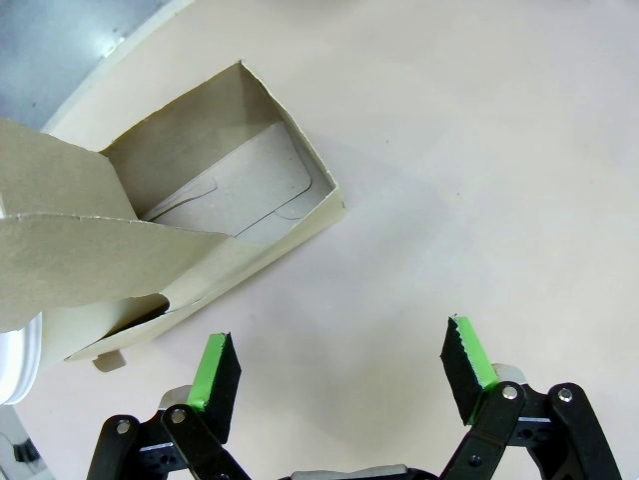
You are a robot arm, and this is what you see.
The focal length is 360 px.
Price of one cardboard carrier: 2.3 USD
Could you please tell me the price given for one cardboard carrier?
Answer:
2.3 USD
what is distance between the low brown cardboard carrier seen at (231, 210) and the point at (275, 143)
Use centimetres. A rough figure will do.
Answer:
I'd say 6 cm.
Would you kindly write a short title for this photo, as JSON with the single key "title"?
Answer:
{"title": "Robot Gripper Beside an Open Cardboard Carrier"}
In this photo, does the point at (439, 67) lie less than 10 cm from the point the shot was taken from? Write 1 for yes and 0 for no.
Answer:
0
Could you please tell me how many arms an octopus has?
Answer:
An octopus has eight arms.
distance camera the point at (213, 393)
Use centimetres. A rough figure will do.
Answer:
10 cm or so.
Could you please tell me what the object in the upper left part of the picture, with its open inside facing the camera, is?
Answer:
An open cardboard carrier or box
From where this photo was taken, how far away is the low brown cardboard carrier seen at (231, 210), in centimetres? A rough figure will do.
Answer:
25 cm or so.
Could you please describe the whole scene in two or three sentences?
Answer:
An open cardboard container with a divider sits on a pale, smooth surface. A black gripper with green-edged fingers reaches in from the bottom of the view, and a white rounded object is partly visible at the left edge.
